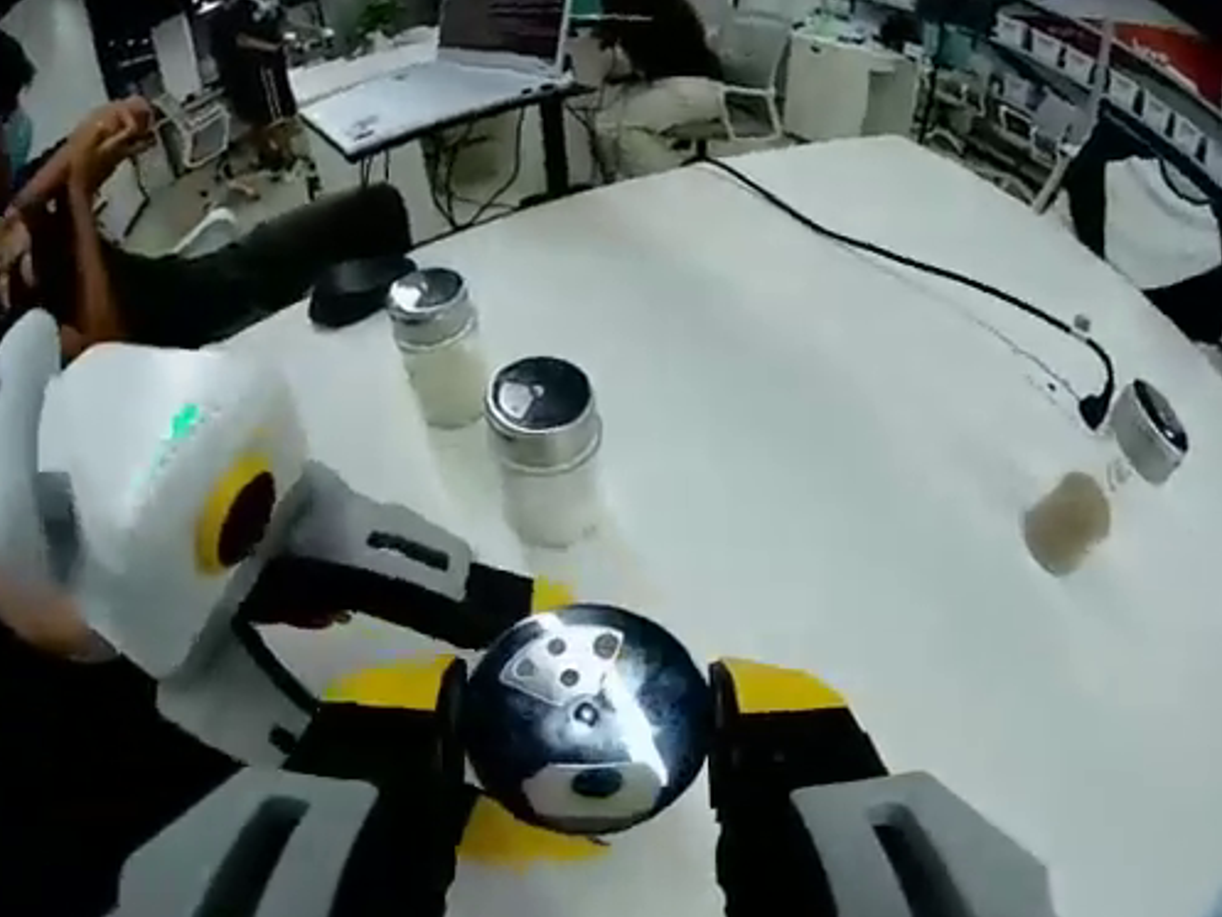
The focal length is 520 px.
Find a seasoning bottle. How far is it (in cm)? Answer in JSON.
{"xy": [431, 310], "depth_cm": 25.0}
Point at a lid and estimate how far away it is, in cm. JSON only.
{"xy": [539, 406], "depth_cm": 20.1}
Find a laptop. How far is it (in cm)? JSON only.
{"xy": [497, 65], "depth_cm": 53.0}
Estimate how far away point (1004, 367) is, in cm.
34.0
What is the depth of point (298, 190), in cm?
249.9
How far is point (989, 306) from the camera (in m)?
0.399
